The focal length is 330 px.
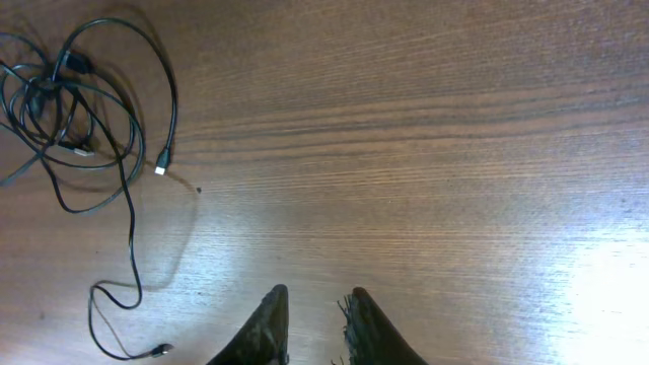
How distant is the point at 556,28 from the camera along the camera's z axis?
189 millimetres

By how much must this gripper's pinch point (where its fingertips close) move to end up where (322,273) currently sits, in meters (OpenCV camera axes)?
(0.001, 0.045, 0.192)

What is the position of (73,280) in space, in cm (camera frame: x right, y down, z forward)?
(-31.8, 12.7, 41.8)

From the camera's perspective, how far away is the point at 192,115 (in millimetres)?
291

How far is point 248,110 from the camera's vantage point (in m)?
0.270

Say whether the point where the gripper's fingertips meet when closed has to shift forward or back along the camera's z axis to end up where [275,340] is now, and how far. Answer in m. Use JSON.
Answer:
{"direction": "back", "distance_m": 0.026}

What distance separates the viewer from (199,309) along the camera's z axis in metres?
0.353

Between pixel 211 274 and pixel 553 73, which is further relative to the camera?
pixel 211 274

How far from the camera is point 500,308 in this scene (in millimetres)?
242

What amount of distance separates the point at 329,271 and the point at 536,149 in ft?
0.591

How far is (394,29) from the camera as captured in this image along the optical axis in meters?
0.218

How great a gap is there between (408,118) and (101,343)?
48.3cm

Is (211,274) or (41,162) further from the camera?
(41,162)

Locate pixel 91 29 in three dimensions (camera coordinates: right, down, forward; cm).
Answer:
(-21.5, -14.2, 30.5)

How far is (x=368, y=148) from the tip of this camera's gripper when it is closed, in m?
0.165

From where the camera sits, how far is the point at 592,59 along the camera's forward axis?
0.614ft

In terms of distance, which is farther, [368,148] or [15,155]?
[15,155]

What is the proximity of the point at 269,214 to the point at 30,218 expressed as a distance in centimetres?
34.8

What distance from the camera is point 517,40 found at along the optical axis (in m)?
0.197

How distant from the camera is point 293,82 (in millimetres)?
251

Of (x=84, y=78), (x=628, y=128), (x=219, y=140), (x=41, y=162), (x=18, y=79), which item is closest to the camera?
(x=628, y=128)

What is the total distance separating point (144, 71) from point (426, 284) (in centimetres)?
30.5

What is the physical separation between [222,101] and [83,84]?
0.526ft

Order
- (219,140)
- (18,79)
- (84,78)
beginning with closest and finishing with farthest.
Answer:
1. (219,140)
2. (84,78)
3. (18,79)

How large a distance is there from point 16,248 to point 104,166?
24.0 centimetres

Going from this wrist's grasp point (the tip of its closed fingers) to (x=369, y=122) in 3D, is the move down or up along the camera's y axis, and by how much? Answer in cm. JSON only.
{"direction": "up", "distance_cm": 7.8}

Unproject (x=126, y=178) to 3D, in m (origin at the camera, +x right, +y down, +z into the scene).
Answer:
(-0.203, -0.003, 0.339)
